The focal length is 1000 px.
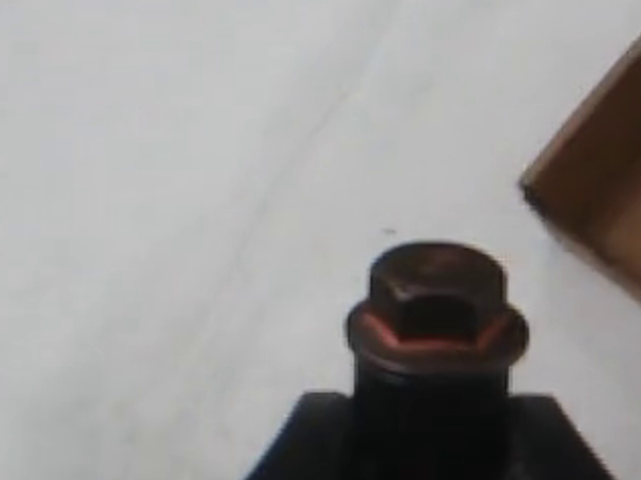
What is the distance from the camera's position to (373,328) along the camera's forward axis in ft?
0.369

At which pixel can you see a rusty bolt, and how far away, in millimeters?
(436,361), 105 millimeters

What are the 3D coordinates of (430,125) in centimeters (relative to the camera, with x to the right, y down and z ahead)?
(4.4, -4.7, 40.4)

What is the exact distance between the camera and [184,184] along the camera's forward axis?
45.8cm

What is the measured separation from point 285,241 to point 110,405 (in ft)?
0.315

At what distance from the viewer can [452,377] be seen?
0.103 m

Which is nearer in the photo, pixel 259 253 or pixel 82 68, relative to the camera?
pixel 259 253

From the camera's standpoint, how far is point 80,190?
0.491 metres

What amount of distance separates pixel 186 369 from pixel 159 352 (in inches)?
0.67

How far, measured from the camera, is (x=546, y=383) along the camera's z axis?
13.04 inches

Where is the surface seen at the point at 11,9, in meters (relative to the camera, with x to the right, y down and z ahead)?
(-0.172, -0.130, 0.585)

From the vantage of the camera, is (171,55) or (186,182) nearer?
(186,182)

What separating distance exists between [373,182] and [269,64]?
0.095 m

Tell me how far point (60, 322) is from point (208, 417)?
0.326 feet

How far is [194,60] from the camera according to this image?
0.493 metres

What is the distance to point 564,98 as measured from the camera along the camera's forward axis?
0.376 m

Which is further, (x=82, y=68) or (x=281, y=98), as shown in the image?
(x=82, y=68)

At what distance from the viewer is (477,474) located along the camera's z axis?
0.355 feet
